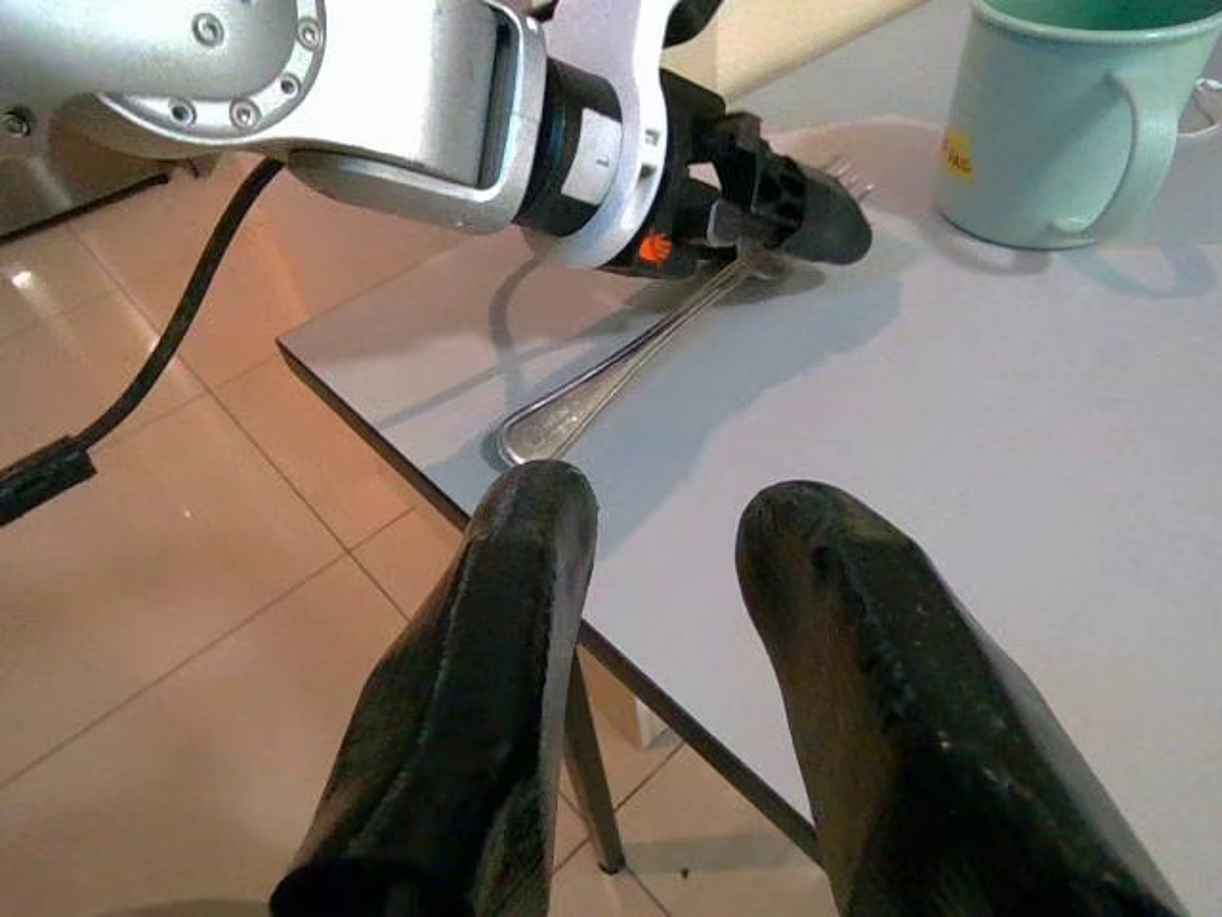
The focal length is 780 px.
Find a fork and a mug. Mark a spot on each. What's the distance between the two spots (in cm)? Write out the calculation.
Fork: pixel (631, 365), depth ≈ 28.1 cm
Mug: pixel (1051, 115), depth ≈ 26.7 cm
Gap across the image ≈ 16.9 cm
Depth gap = 28.1 - 26.7 = 1.4 cm
Total distance = sqrt(gap across the image^2 + depth gap^2) = sqrt(16.9^2 + 1.4^2) = 17.0 cm
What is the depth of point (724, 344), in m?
0.284
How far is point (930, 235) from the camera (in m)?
0.319
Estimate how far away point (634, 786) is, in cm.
85.7
